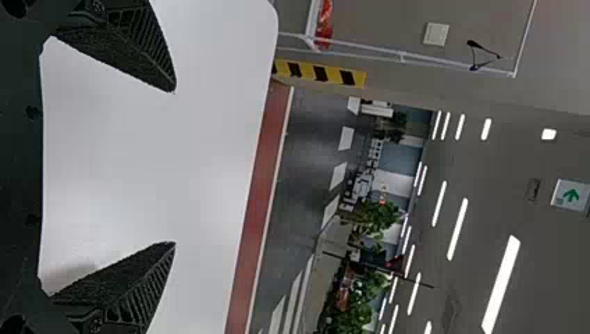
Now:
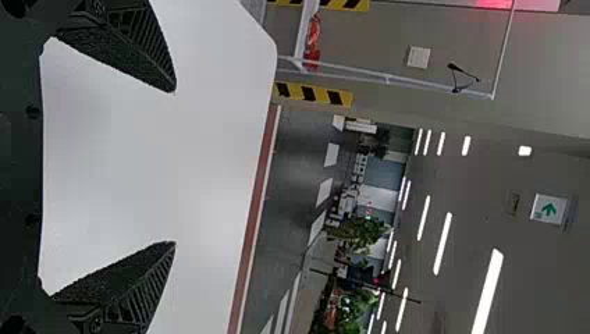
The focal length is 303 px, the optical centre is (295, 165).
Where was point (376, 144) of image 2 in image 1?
[392, 128]
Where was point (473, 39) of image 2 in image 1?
[496, 13]
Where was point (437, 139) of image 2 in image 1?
[456, 123]
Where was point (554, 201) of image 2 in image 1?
[577, 186]
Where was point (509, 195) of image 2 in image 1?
[530, 181]
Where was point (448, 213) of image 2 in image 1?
[465, 199]
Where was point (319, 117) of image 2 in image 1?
[333, 100]
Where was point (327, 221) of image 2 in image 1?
[341, 206]
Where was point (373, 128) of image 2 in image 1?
[390, 112]
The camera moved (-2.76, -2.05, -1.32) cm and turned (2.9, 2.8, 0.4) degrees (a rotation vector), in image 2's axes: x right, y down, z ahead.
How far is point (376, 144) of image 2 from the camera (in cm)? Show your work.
Match in image 1: (392, 128)
Lens distortion: small
With the camera's turn undone = (392, 128) rotated by (-2.9, -2.8, -0.4) degrees = (375, 143)
Disparity in x = 375 - 376 = -1 px, too small to triangulate
Depth: about 1241.1 cm
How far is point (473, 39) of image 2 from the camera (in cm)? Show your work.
Match in image 1: (496, 13)
Lens distortion: small
With the camera's turn undone = (496, 13) rotated by (-2.9, -2.8, -0.4) degrees = (470, 35)
Disparity in y = 35 - 39 = -4 px, too small to triangulate
Depth: about 181.0 cm
